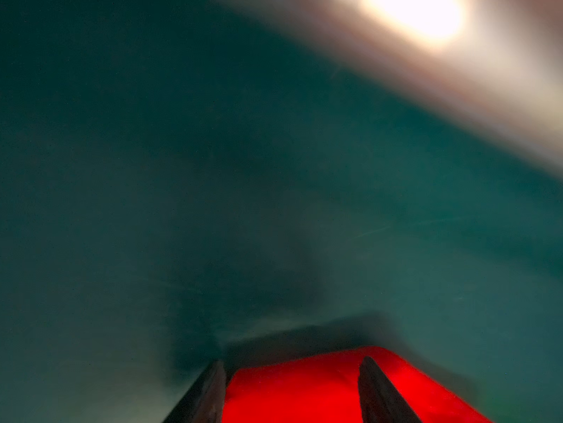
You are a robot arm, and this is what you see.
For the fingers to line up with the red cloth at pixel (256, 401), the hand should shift 14 mm to the left.
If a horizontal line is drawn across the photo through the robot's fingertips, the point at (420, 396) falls below it.
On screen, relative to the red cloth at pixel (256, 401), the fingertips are higher.
